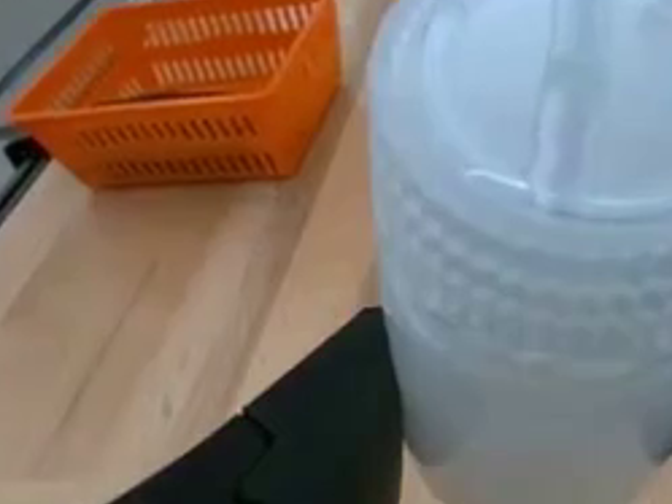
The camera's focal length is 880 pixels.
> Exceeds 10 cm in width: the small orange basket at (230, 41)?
yes
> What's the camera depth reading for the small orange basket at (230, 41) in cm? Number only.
49.5
